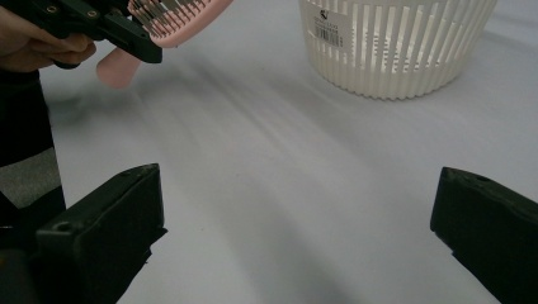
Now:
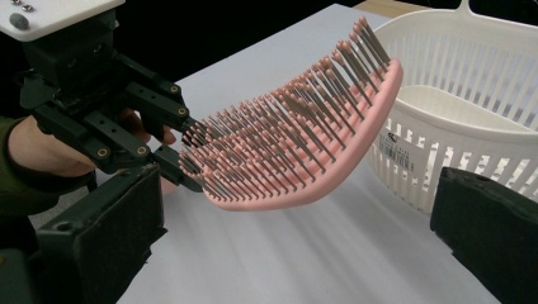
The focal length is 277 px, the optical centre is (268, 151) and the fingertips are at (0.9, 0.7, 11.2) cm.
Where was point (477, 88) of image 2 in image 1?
out of view
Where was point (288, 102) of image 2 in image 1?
out of view
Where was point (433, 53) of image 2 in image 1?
out of view
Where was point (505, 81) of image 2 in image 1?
out of view
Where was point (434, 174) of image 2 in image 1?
[359, 40]
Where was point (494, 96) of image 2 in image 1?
out of view
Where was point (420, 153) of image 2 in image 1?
[345, 21]
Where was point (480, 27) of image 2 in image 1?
out of view
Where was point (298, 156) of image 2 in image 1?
out of view
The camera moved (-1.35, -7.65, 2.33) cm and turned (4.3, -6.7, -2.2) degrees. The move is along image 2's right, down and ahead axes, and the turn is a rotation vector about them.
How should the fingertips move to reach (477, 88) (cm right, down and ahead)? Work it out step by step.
Same point in image 1: out of view, so can't triangulate
Depth ≈ 23.1 cm
Right of the camera ≈ 17.7 cm
Down from the camera ≈ -5.4 cm
From the fingertips = (right, down, depth) − fingertips = (17.7, -5.4, 23.1) − (0.9, 0.7, 11.2) = (16.8, -6.1, 11.9) cm
Would closing now pinch that exact spot? no
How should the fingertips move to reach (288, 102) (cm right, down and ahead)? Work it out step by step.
Same point in image 1: out of view, so can't triangulate
Depth ≈ 11.6 cm
Right of the camera = (x − centre x) × depth / focal length = (288 − 268) × 11.6 / 277 = 0.8 cm
Down from the camera = (y − centre y) × depth / focal length = (102 − 151) × 11.6 / 277 = -2.1 cm
From the fingertips = (right, down, depth) − fingertips = (0.8, -2.1, 11.6) − (0.9, 0.7, 11.2) = (-0.1, -2.8, 0.4) cm
Would closing now pinch that exact spot? no
